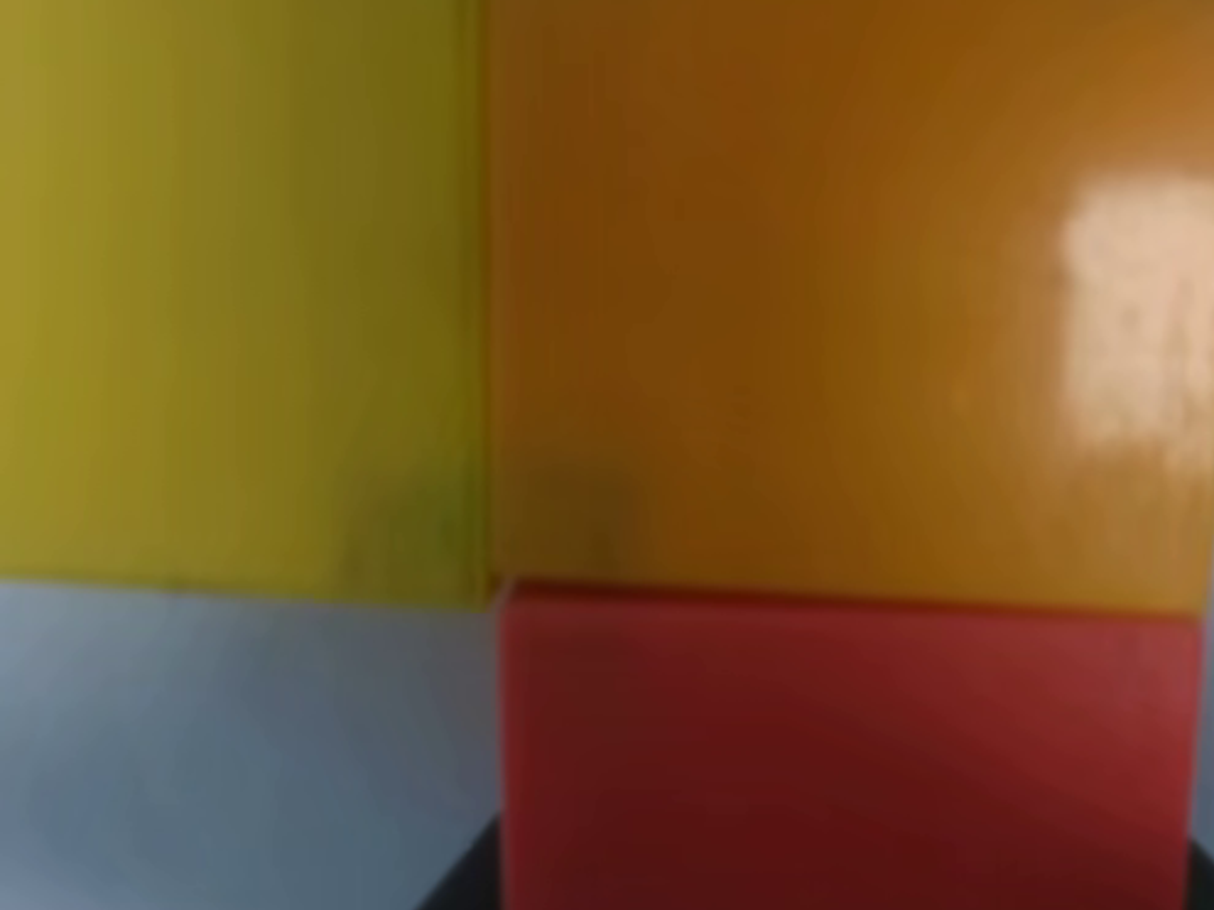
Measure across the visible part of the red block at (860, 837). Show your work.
True size: about 3.6 cm
Edges: (503, 837), (1185, 837)
Size in pixels = 1185 - 503 = 682 px
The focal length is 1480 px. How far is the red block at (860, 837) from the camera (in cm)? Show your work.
Depth = focal length * true size / size in pixels = 1480 * 3.6 / 682 = 7.8 cm
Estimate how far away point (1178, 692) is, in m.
0.08
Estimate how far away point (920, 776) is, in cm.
7.8
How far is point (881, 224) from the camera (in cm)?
7.3
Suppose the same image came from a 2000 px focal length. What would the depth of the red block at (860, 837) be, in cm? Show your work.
Depth = focal length * true size / size in pixels = 2000 * 3.6 / 682 = 10.6 cm
